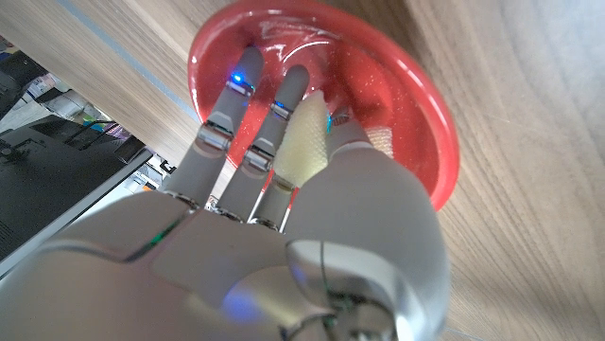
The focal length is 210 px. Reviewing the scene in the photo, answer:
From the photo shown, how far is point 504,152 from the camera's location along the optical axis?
127mm

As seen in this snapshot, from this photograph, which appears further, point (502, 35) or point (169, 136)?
point (169, 136)

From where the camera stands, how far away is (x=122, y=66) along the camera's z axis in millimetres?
248

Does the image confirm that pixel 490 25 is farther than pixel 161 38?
No

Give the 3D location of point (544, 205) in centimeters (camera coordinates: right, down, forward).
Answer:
(16.5, 1.8, 14.1)

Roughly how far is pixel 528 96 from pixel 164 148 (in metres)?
0.47

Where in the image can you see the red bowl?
(425,142)

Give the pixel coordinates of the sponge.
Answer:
(304, 142)

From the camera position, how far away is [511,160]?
0.13 m

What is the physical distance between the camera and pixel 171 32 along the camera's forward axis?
0.17 m

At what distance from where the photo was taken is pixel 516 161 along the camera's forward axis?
0.13m

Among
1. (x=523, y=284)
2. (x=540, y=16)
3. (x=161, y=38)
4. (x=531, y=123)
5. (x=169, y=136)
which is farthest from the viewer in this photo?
(x=169, y=136)

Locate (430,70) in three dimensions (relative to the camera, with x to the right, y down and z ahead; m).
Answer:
(0.071, -0.052, 0.112)

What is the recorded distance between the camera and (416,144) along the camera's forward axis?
0.12 m

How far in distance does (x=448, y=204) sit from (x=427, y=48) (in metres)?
0.13

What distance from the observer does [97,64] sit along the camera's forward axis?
0.27 m

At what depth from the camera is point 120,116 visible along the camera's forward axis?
1.230 feet

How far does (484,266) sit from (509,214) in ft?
0.33
